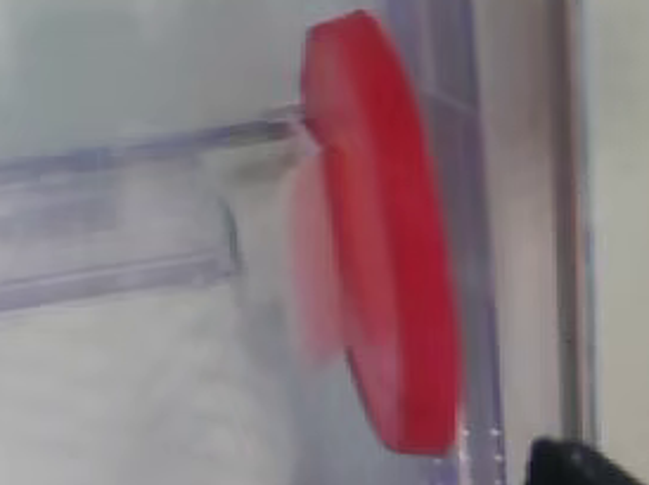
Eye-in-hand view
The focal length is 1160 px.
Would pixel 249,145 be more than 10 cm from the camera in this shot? Yes
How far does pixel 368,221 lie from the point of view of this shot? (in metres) About 0.183 m
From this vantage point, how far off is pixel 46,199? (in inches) About 9.7 in
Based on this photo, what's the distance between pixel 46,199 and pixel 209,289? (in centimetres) About 4.2 cm
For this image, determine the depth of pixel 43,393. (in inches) About 10.3 in
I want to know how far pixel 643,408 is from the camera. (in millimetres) About 295 mm
